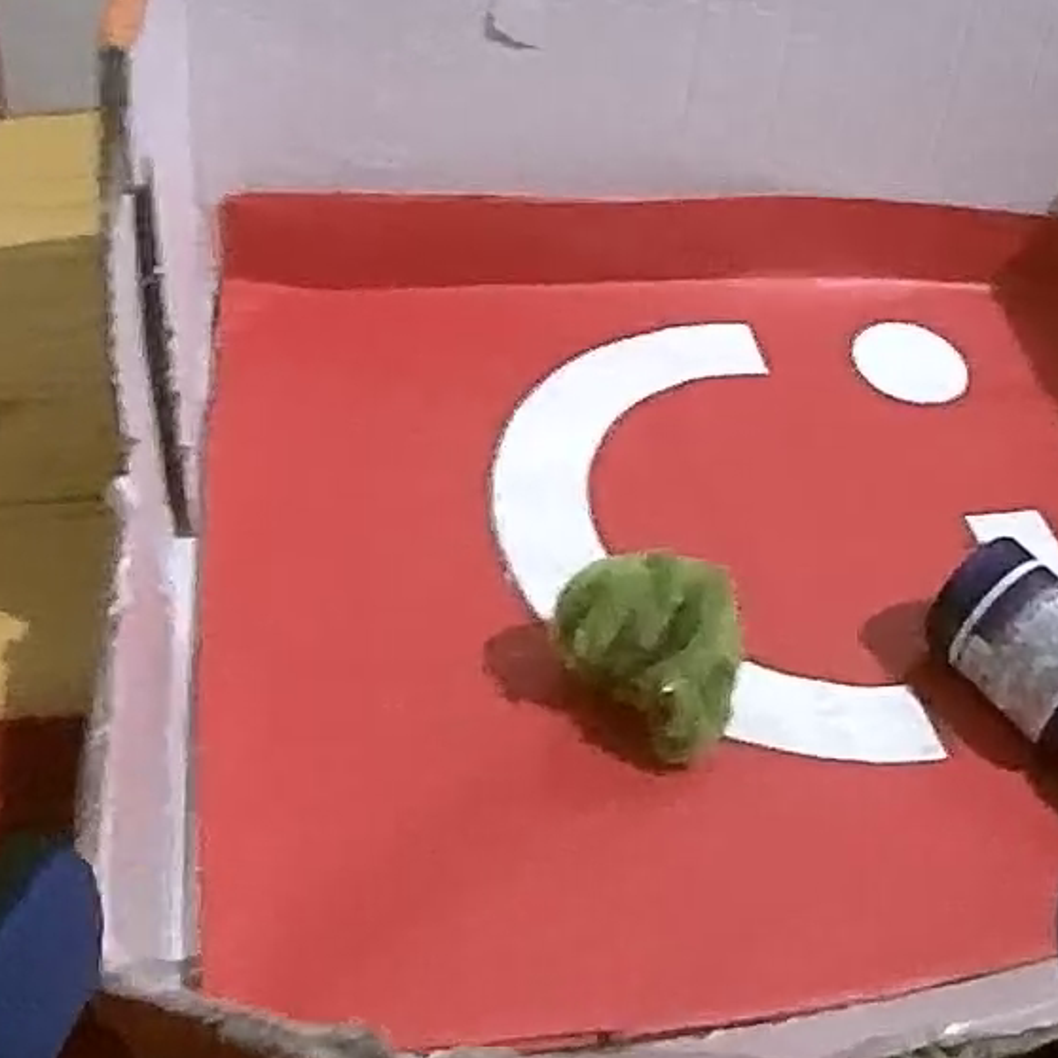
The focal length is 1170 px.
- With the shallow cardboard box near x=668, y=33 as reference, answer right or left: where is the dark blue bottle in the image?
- right
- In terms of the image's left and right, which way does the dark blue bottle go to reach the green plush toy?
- left
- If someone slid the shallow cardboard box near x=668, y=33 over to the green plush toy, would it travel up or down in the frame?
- down
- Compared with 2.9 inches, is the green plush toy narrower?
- yes
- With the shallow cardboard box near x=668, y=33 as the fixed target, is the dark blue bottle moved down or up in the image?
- up
